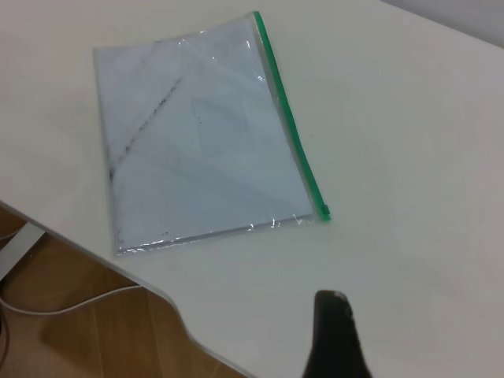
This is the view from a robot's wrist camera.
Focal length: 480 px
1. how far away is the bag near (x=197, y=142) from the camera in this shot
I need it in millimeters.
~590 mm
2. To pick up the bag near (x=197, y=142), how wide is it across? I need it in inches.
~9.4 in
